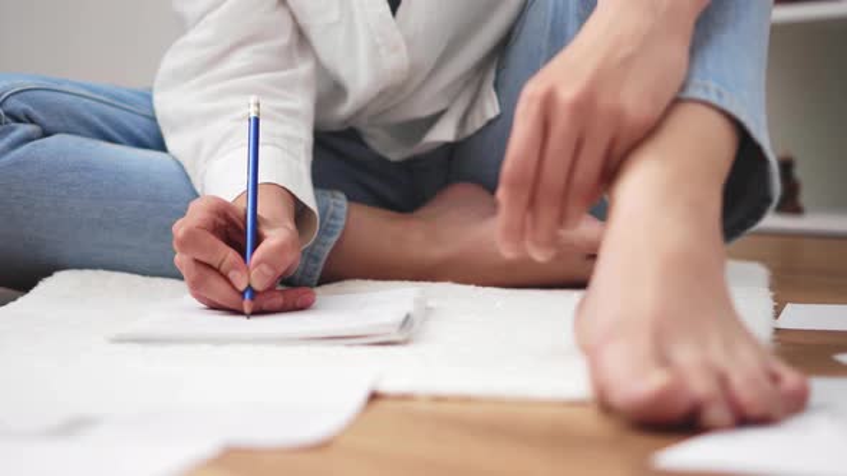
The blue pencil at (250, 197) appears at a camera distance of 1.15 metres.
The depth at the shirt cuff at (269, 172) is 1.28 metres.
Of the notebook at (286, 326) and the spot at (372, 195), the more remote from the camera is the spot at (372, 195).
Going straight from the shirt cuff at (269, 172) to the blue pencil at (250, 197) covers 0.13 metres.
The spot at (385, 122) is at a depth of 1.50 metres.
Seen from the camera, the spot at (289, 66) lies at a depth of 1.44 metres.
